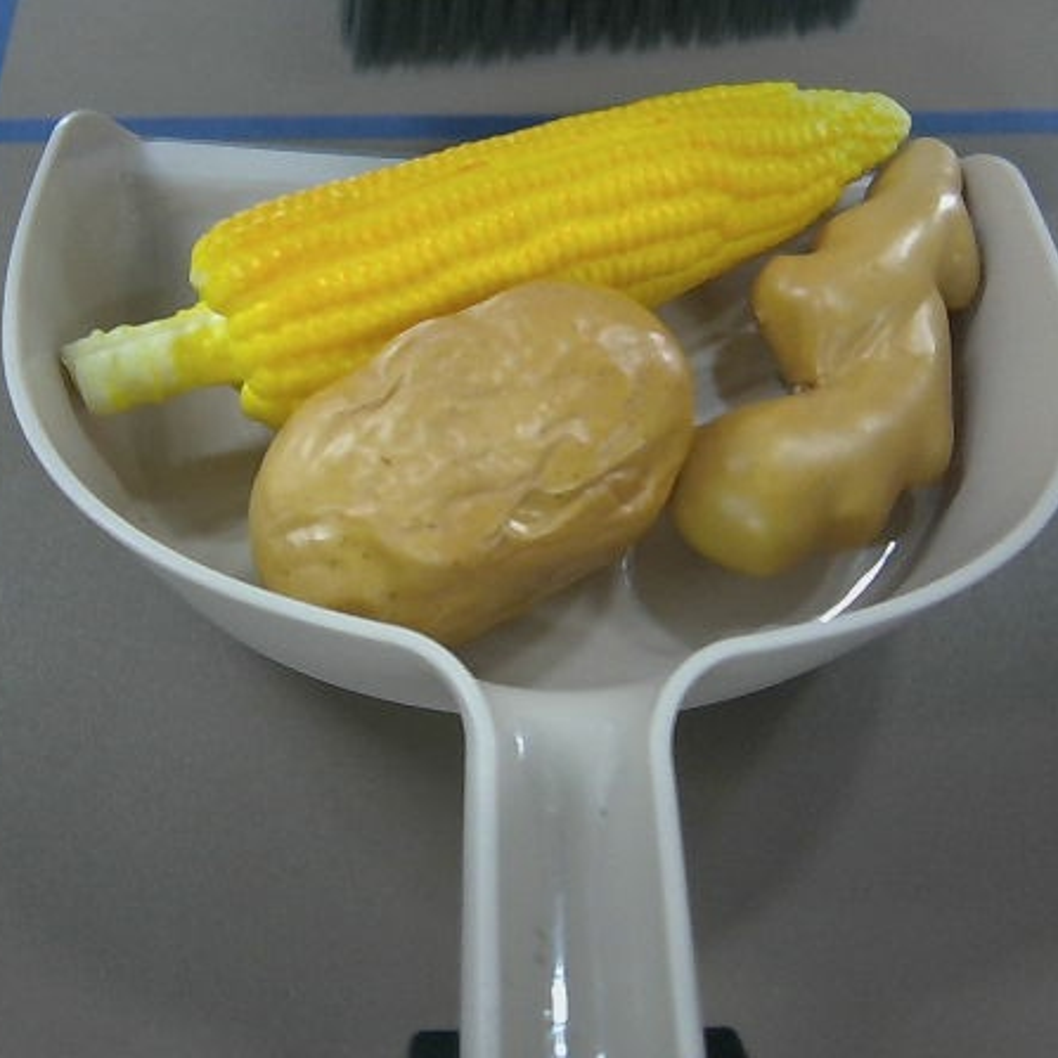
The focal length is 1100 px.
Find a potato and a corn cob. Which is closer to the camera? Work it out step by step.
Potato: at (491, 460), depth ≈ 20.4 cm
Corn cob: at (644, 195), depth ≈ 24.2 cm
Compare the depths: 20.4 < 24.2
Closer: potato
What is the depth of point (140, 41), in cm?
35.2
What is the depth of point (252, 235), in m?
0.228
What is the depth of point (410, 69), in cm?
35.0
